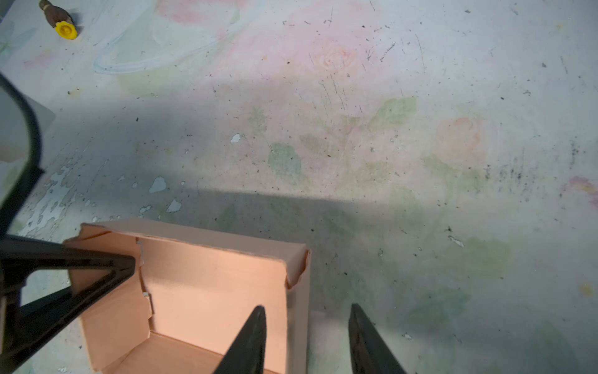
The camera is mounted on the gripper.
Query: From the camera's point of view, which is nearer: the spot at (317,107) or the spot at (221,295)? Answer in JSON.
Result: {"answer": "spot at (221,295)"}
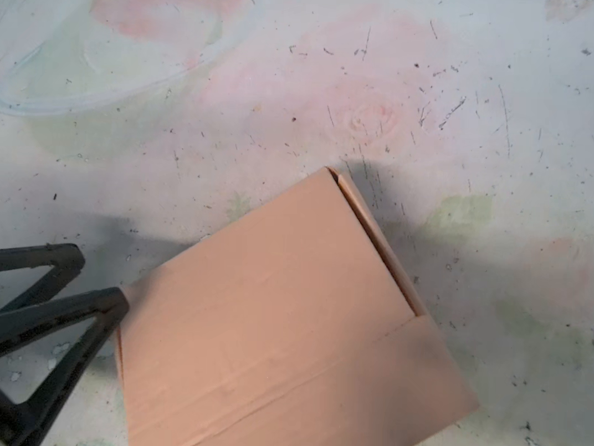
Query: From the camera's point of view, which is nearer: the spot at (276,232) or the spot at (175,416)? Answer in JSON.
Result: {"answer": "spot at (175,416)"}
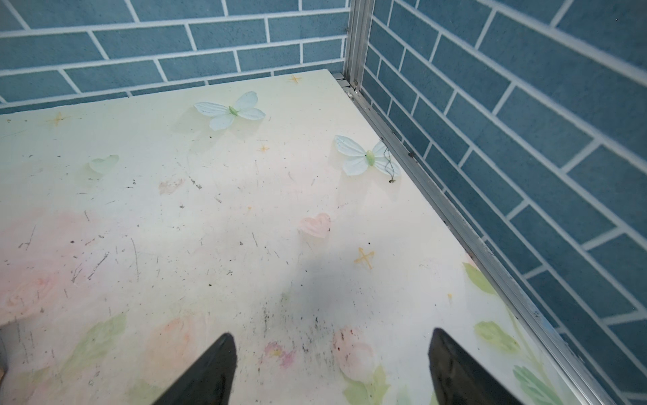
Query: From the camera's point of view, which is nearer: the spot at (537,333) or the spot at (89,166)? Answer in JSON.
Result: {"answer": "spot at (537,333)"}
